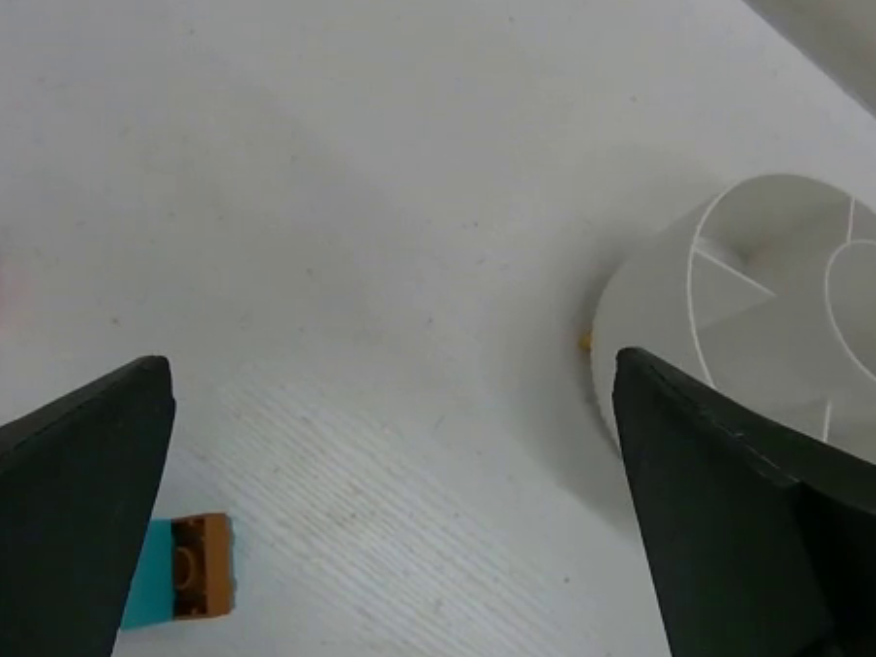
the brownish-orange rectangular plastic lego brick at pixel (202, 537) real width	1.9 cm.
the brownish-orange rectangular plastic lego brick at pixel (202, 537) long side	3.0 cm.
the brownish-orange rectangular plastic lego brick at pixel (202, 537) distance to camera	24.5 cm.
